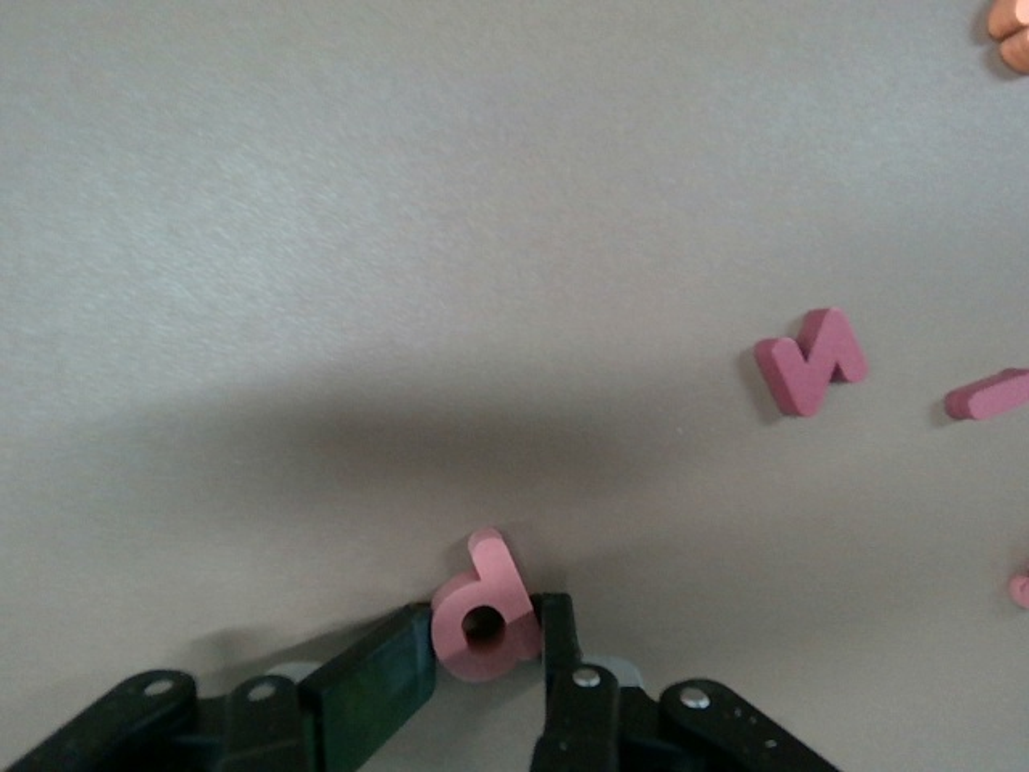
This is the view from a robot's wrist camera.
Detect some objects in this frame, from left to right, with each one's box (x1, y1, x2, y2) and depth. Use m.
- pink foam piece: [431, 528, 542, 682]; 0.146 m
- pink foam piece: [754, 307, 868, 417]; 0.160 m
- pink foam piece: [945, 368, 1029, 420]; 0.176 m

